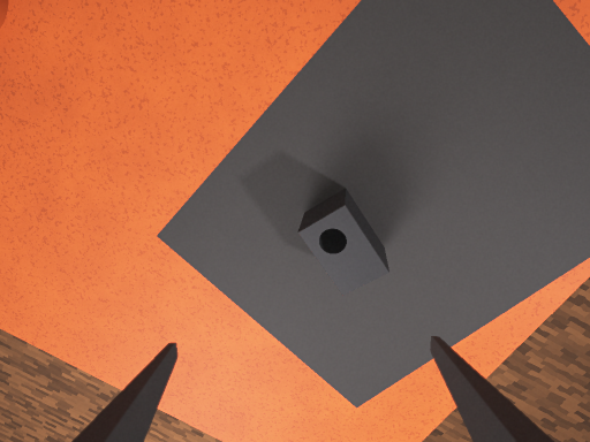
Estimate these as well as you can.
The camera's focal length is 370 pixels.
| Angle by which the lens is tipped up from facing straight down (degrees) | 22 degrees |
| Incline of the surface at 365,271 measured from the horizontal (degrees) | 0 degrees |
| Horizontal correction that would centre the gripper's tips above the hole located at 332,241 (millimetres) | 32 millimeters |
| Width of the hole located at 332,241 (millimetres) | 21 millimeters |
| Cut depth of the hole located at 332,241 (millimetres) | 39 millimeters |
